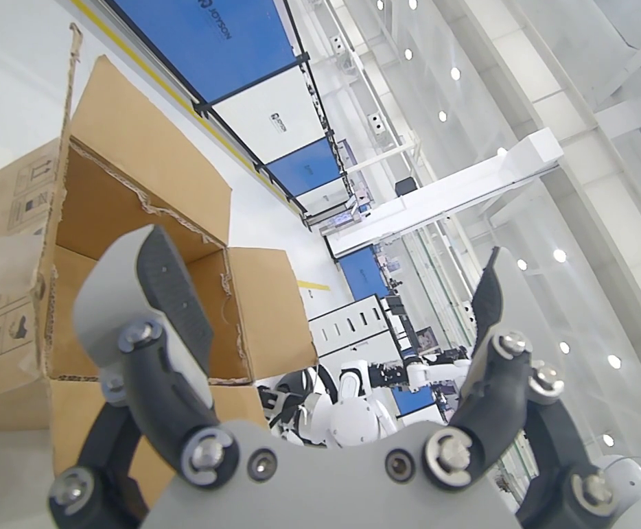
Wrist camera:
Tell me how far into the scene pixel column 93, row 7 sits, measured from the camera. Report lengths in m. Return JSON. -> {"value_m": 1.79}
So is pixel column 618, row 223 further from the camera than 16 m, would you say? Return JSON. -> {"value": false}
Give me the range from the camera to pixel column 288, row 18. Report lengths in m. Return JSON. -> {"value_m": 2.40}
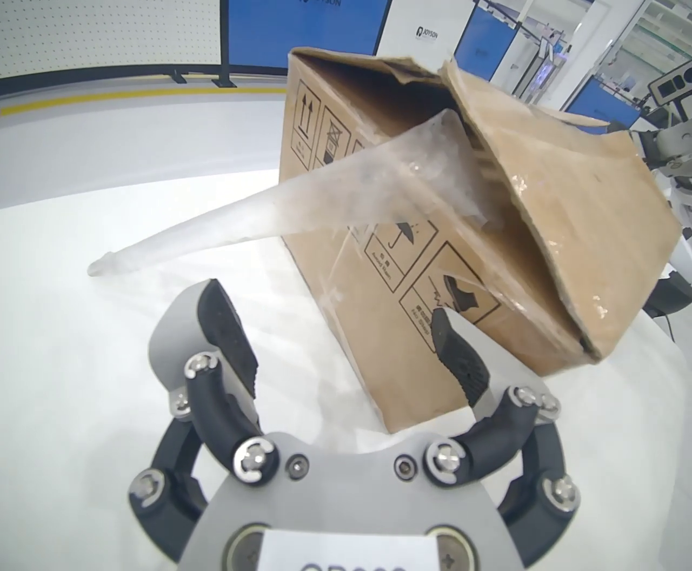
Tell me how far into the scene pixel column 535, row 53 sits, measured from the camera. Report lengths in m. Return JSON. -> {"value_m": 4.18}
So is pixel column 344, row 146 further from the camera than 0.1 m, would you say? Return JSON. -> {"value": true}
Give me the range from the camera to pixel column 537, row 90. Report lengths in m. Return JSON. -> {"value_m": 5.17}
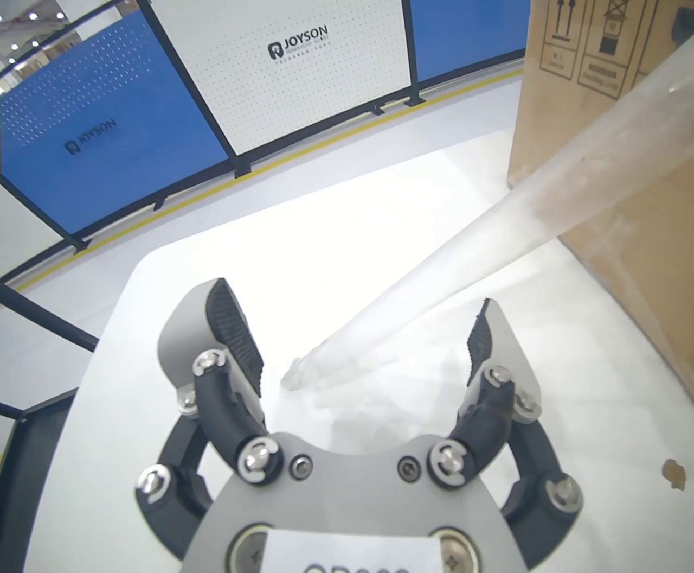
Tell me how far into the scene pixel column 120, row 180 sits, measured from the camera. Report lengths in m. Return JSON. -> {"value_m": 1.72}
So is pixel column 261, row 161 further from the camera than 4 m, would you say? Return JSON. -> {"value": false}
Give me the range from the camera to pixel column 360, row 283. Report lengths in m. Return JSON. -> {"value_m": 0.23}
